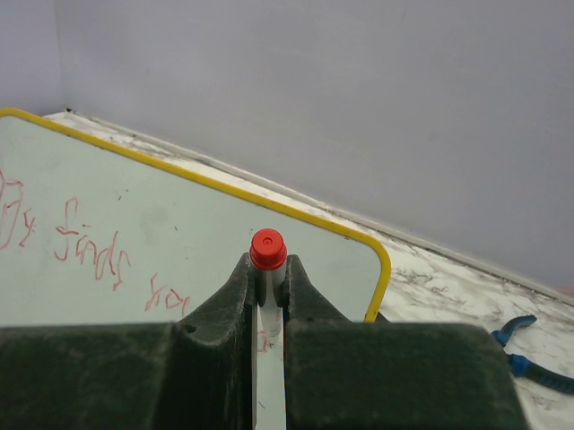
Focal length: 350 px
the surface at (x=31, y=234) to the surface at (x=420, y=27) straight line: 0.540 meters
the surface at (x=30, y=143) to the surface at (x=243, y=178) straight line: 0.447 meters
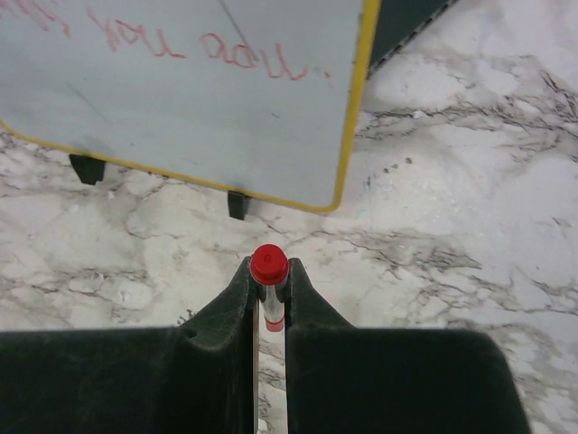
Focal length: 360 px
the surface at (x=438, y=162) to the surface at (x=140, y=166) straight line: 0.242 meters
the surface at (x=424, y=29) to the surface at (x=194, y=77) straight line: 0.193 meters
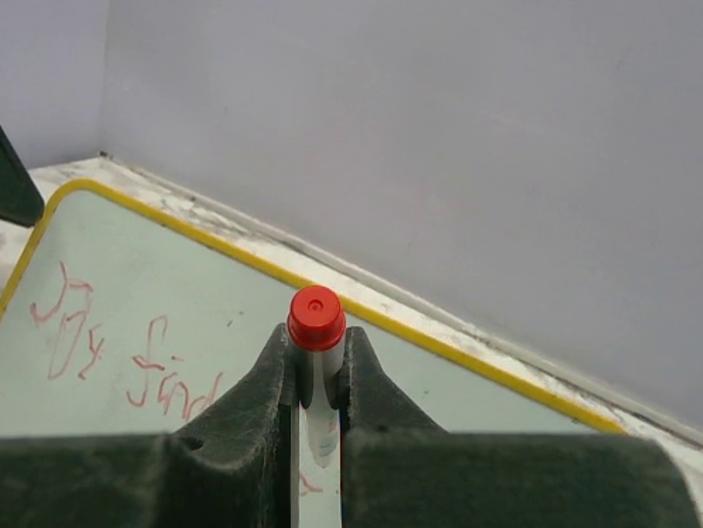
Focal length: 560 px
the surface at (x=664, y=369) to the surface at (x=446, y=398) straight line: 0.492 meters
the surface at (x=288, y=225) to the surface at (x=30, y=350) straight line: 0.502 meters
